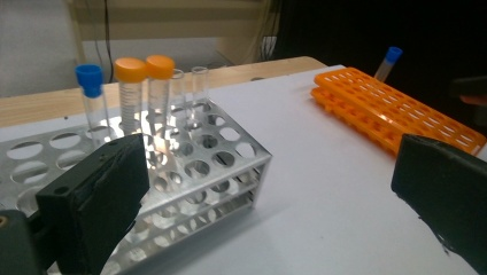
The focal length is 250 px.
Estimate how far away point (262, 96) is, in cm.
43.5
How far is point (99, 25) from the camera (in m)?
1.275
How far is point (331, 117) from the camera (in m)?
0.423
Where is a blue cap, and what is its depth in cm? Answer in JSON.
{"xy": [89, 71], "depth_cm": 16.6}
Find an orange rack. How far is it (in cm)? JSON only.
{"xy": [386, 115], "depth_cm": 36.3}
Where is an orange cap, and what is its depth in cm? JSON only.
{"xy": [160, 64], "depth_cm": 18.4}
